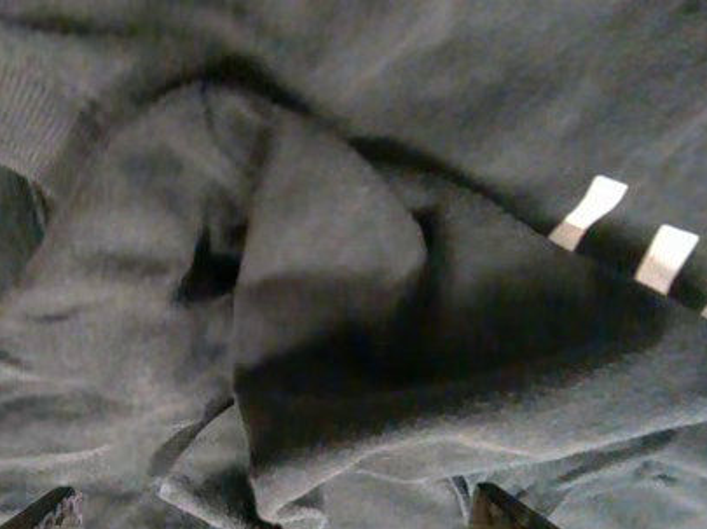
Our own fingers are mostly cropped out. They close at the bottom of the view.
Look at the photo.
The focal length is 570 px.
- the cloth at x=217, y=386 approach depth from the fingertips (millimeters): 49
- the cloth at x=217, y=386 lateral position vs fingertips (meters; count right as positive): -0.015
